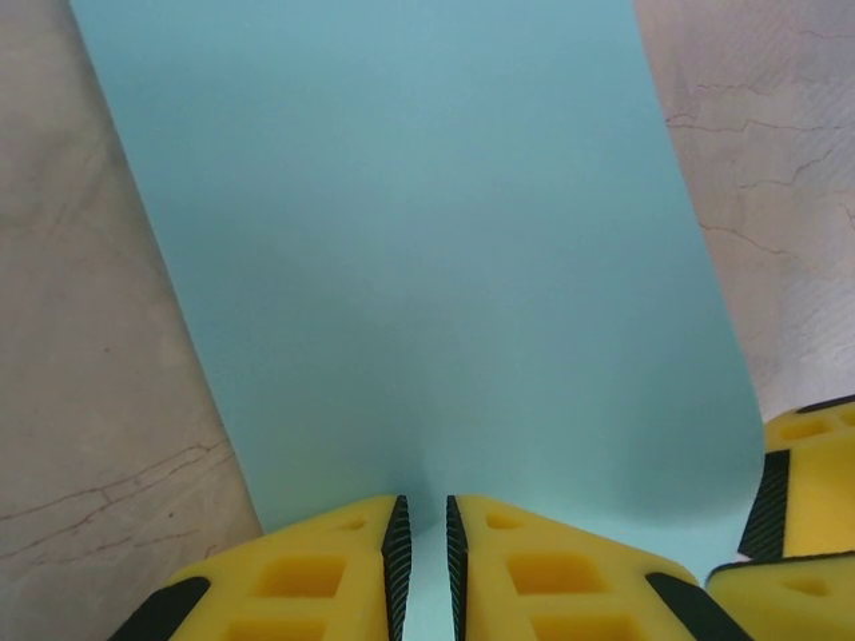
aim check on the sheet seen at (x=428, y=267), tolerance 0.02 meters
Return a boolean.
False

Quick check: fingertips to the sheet seen at (x=428, y=267), along the approach axis, how far? Tell me briefly.
Around 0.016 meters to go.

